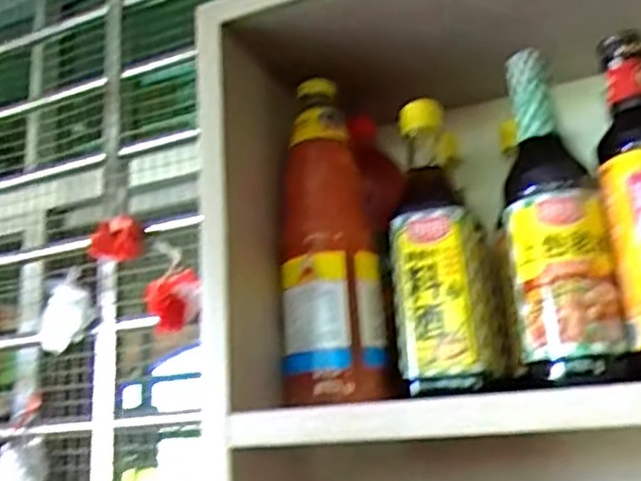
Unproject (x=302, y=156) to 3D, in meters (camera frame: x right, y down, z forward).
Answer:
(-0.015, -0.071, 0.558)

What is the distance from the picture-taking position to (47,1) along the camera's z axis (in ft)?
7.67

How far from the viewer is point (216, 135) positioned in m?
0.50

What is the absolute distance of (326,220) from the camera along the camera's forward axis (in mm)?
527

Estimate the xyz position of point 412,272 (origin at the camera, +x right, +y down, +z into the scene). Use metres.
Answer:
(0.068, 0.024, 0.495)

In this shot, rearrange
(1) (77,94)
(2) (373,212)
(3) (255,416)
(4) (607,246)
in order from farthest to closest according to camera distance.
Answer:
(1) (77,94), (2) (373,212), (4) (607,246), (3) (255,416)

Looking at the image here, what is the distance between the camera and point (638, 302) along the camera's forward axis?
42.7 centimetres

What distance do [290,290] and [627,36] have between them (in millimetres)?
309

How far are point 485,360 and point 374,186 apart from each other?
21.4 cm

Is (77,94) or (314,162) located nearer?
(314,162)

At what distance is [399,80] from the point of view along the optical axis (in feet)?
2.16

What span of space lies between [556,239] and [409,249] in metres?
0.11

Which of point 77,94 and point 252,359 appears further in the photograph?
point 77,94

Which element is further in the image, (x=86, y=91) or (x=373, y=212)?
(x=86, y=91)

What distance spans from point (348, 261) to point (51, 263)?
2.545 ft

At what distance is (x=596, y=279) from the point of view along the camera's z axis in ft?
1.43

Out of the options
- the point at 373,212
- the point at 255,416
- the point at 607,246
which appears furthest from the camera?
the point at 373,212

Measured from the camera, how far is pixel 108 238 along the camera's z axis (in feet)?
2.96

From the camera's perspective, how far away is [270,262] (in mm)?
514

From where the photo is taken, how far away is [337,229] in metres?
0.53

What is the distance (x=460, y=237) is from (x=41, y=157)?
156.6cm

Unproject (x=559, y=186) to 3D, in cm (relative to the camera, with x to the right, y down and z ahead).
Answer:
(16.9, -3.8, 47.1)

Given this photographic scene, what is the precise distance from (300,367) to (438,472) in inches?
6.61
